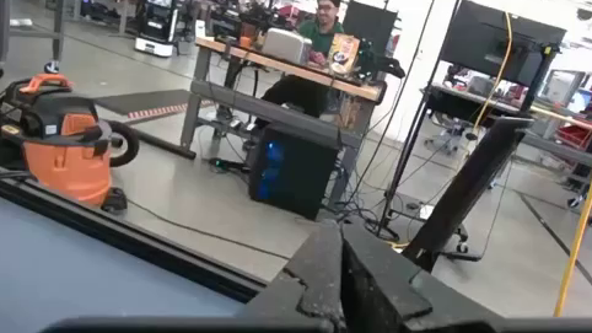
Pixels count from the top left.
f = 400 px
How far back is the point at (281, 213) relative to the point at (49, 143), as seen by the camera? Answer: My estimate is 1.06 m.
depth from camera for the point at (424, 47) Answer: Close to 3.29 m.
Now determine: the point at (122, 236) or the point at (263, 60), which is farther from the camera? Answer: The point at (263, 60) lies farther out.
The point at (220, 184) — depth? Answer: It's 2.51 m away.
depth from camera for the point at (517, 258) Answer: I'd estimate 2.75 m.
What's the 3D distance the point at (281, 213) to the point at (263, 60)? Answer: They're about 0.93 m apart.
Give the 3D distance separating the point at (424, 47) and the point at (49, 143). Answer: It comes to 2.87 m.
